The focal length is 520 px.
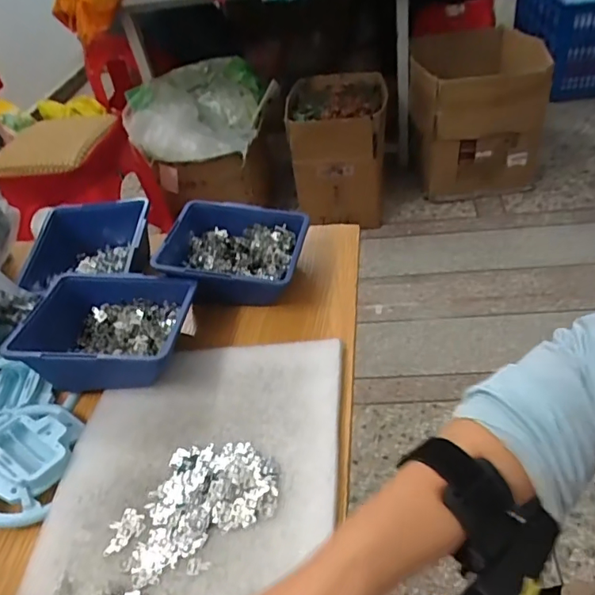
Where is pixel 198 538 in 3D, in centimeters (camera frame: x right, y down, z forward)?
(-6.8, 16.6, 35.7)

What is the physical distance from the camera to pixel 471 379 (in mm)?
1281

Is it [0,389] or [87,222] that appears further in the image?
[87,222]

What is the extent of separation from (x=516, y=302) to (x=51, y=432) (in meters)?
1.315

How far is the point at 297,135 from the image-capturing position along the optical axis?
5.076ft

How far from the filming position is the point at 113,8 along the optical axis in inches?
62.74

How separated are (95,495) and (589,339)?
1.181 ft

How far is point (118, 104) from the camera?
89.15 inches

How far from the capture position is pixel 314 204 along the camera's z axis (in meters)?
1.686

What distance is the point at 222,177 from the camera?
153.9 centimetres

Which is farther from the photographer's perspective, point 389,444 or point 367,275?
point 367,275

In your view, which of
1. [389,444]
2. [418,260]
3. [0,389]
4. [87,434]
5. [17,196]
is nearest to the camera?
[87,434]

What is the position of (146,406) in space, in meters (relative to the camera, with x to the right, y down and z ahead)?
(-0.130, 0.095, 0.455)

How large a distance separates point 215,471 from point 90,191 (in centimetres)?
117.7

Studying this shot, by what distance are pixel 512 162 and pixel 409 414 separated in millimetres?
923

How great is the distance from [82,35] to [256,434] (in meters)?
1.680

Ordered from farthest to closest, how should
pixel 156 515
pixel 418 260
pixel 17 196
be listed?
pixel 418 260, pixel 17 196, pixel 156 515

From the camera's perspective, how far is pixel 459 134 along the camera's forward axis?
178.8 centimetres

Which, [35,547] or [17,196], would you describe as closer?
[35,547]

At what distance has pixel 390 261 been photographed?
161.8 cm

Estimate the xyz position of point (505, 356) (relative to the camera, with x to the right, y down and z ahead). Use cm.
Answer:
(54.2, 15.5, 132.3)

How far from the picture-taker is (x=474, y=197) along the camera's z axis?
1768mm

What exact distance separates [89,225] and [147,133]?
3.529ft
